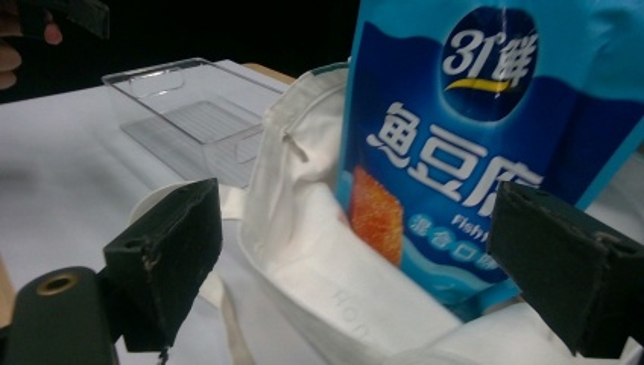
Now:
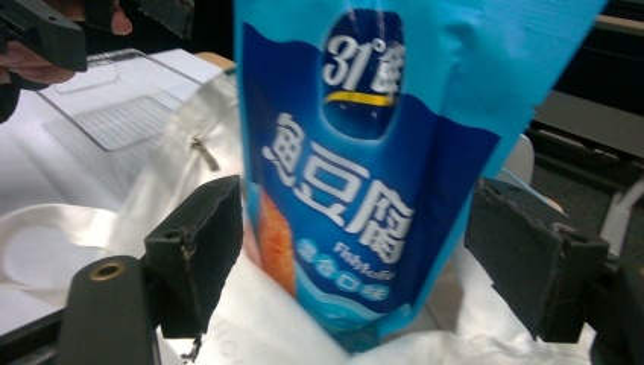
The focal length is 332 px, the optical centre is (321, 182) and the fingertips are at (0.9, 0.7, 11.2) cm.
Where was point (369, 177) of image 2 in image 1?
[487, 155]
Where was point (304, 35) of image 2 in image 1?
[427, 31]
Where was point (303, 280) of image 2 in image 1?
[411, 255]
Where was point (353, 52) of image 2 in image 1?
[478, 44]
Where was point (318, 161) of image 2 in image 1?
[436, 142]
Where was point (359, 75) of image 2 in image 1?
[481, 64]
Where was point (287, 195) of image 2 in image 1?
[399, 175]
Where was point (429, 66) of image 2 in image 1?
[570, 49]
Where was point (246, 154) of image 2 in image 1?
[344, 144]
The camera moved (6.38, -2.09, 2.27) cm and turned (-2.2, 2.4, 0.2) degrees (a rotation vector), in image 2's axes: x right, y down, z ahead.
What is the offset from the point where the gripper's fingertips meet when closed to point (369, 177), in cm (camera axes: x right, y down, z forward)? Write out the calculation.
Match in image 1: (487, 155)
Lens distortion: small
With the camera's turn undone = (487, 155) rotated by (2.2, -2.4, -0.2) degrees = (470, 142)
Disparity in x = 470 - 369 = 101 px
Pixels from centre = 470 - 321 = 149 px
Depth = (focal length · move right - pixels from centre · move ahead) / disparity = (332 · 6.38 - 149 · 2.27) / 101 = (2118.16 - 338.23) / 101 = 1779.93 / 101 = 17.6 cm
Right of the camera = (x - centre x) · depth / focal length = (369 - 321) · 17.6 / 332 = 2.5 cm
Down from the camera = (y - centre y) · depth / focal length = (177 - 182) · 17.6 / 332 = -0.3 cm
Offset = (right, down, depth) - fingertips = (2.5, -0.3, 17.6) - (0.9, 0.7, 11.2) = (1.6, -1.0, 6.4) cm
Between the fingers? no
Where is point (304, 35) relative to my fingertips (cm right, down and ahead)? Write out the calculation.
Match in image 1: (427, 31)
Lens distortion: small
With the camera's turn undone = (427, 31) rotated by (2.2, -2.4, -0.2) degrees = (413, 17)
Disparity in x = 413 - 304 = 109 px
Pixels from centre = 413 - 321 = 92 px
Depth = (focal length · move right - pixels from centre · move ahead) / disparity = (332 · 6.38 - 92 · 2.27) / 109 = (2118.16 - 208.84) / 109 = 1909.32 / 109 = 17.5 cm
Right of the camera = (x - centre x) · depth / focal length = (304 - 321) · 17.5 / 332 = -0.9 cm
Down from the camera = (y - centre y) · depth / focal length = (35 - 182) · 17.5 / 332 = -7.7 cm
Offset = (right, down, depth) - fingertips = (-0.9, -7.7, 17.5) - (0.9, 0.7, 11.2) = (-1.8, -8.4, 6.3) cm
Between the fingers? no
